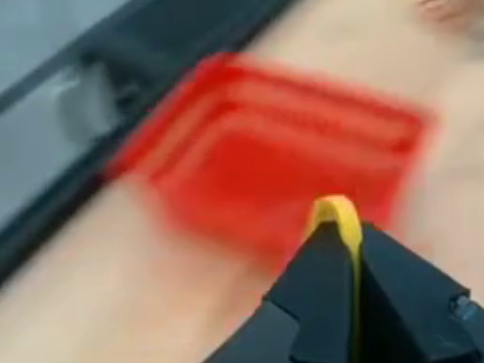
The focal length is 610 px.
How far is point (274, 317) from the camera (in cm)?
7.0
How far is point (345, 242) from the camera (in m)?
0.094
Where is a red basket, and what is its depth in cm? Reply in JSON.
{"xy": [261, 138], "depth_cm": 40.7}
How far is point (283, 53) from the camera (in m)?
0.487
